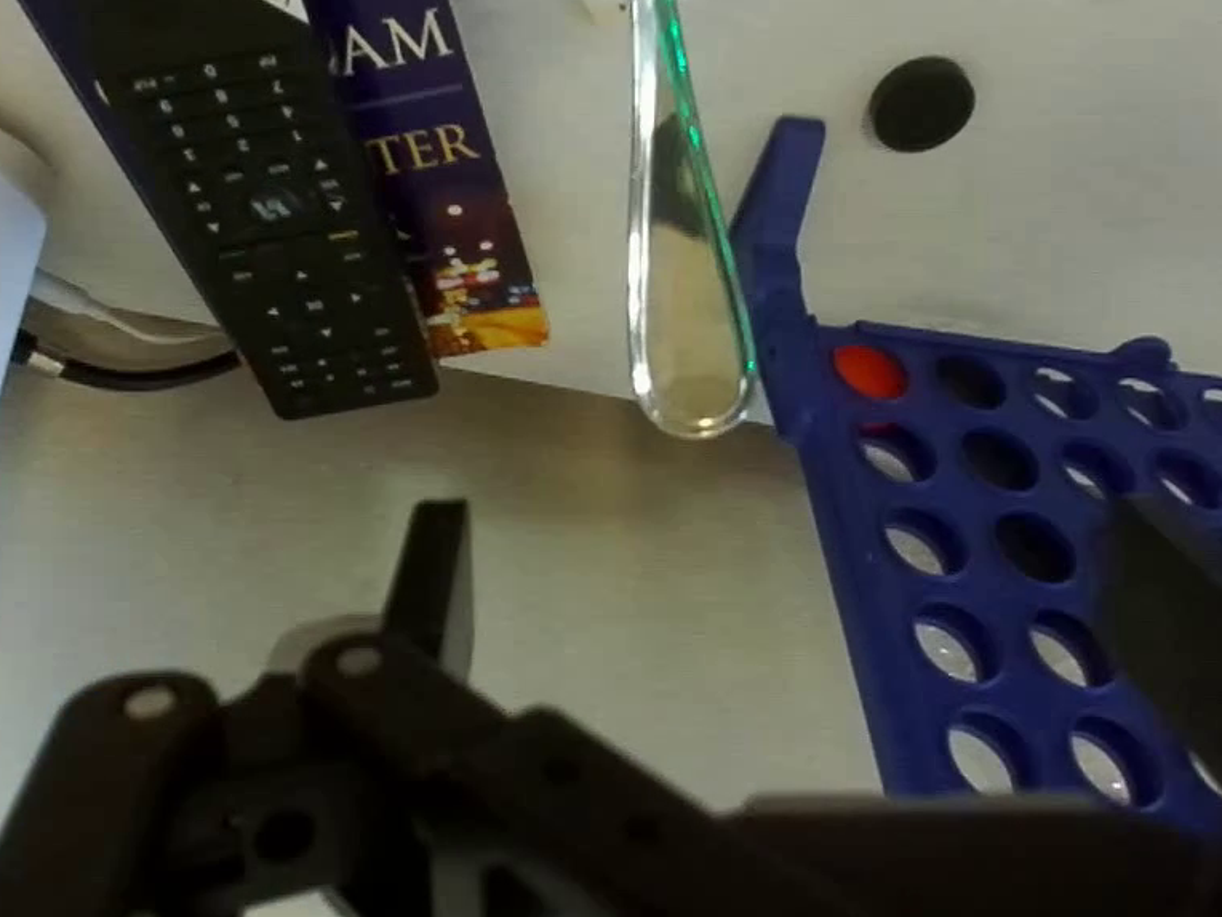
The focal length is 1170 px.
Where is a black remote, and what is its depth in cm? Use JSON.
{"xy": [205, 50], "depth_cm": 27.2}
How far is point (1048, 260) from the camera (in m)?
0.43
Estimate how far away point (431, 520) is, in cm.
14.5
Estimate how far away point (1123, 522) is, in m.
0.15
